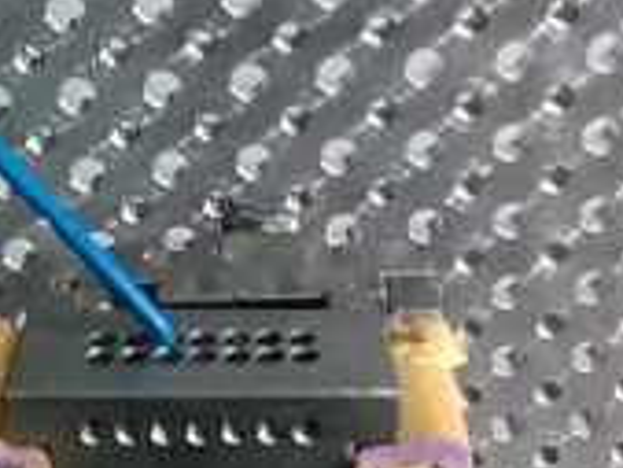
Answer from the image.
Q1. What's the camera's distance to the spot at pixel (304, 75), in cm? A rough figure will do.
A1. About 29cm

Q2. Quick check: how far is the spot at pixel (436, 230) from the spot at pixel (536, 318), in cm? A rough figure will do.
A2. About 4cm

Q3. Now find how far the spot at pixel (304, 75) is from the spot at pixel (532, 57). (Unit: cm) A rough figure will do.
A3. About 6cm

Q4. Camera-to-spot at pixel (536, 318) range, in cm? A rough figure will do.
A4. About 33cm

Q5. Say whether the spot at pixel (436, 230) is located less than 60cm from the camera that shot this. Yes or no?
A5. Yes

Q6. From the camera's point of view, is the spot at pixel (532, 57) more than 62cm away? Yes or no?
A6. No

